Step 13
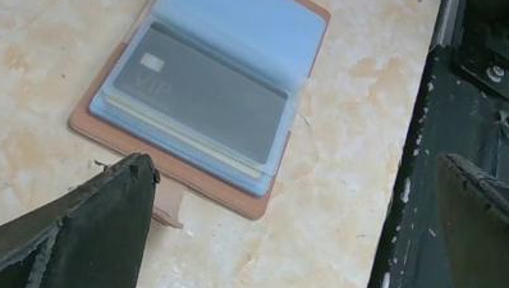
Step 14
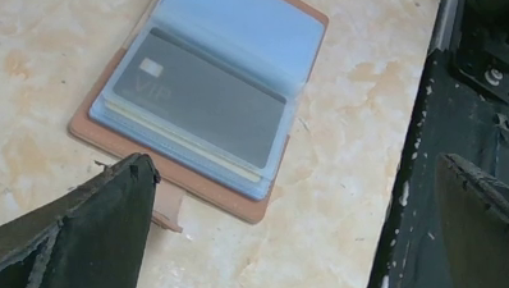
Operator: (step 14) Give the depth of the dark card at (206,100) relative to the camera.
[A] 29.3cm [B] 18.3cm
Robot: A
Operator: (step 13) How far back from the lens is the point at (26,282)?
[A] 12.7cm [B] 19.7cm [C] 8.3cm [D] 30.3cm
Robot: C
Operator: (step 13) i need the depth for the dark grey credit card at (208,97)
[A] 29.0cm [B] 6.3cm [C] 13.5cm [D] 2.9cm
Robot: A
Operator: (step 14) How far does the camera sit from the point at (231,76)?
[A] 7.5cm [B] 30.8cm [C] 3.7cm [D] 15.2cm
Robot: B
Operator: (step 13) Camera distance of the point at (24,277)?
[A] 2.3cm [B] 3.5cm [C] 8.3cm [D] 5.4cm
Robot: C
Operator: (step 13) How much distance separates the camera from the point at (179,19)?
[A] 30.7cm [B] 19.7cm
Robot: A
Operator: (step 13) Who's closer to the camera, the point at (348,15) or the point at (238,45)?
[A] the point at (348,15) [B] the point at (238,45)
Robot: B
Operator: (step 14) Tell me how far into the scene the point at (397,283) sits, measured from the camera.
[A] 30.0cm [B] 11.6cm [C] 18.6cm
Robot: A
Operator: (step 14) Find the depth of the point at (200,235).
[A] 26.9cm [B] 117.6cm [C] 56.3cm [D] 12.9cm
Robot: A
